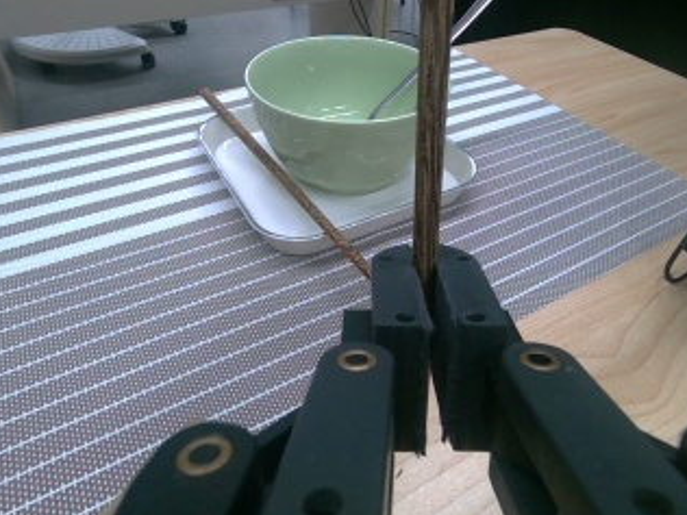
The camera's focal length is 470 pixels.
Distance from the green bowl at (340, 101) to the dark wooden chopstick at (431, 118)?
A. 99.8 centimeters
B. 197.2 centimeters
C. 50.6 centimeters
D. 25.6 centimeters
D

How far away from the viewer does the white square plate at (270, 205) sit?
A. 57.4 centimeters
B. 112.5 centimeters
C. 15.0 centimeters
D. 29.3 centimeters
D

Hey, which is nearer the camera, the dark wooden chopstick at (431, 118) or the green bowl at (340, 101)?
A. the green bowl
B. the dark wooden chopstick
B

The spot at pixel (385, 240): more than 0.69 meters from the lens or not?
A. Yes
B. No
B

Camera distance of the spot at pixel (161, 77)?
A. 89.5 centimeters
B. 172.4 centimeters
B

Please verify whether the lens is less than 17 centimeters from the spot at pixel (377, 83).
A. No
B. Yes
A

